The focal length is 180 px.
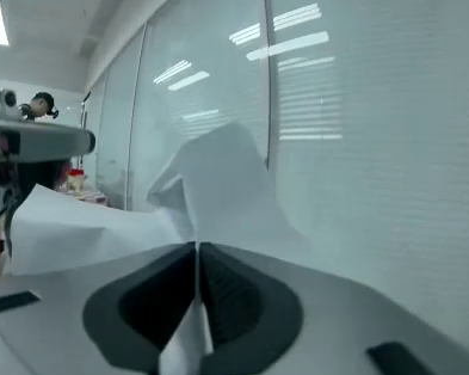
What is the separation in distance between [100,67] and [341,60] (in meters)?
3.01

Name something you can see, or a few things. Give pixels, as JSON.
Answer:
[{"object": "sheet", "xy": [221, 177]}]

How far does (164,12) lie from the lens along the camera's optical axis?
35.24 inches

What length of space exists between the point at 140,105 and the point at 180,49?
0.53 metres

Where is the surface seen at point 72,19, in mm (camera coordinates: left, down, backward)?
(2593, -2676, -1381)

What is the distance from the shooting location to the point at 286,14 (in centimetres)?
48.8

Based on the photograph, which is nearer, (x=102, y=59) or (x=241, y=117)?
(x=241, y=117)

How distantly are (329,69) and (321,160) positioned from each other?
0.924ft

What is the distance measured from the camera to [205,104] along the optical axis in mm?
748

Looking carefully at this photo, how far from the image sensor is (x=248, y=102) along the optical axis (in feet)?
2.07

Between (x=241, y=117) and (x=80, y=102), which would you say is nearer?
(x=241, y=117)

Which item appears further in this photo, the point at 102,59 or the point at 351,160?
the point at 102,59

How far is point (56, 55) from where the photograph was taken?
195.0 centimetres

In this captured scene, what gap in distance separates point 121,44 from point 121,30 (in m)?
0.33

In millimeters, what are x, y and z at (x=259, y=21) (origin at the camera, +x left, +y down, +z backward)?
(-132, -648, -546)

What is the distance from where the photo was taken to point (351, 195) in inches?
19.29

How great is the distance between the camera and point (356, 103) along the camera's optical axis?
44.6 cm

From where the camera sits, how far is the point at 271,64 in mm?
559
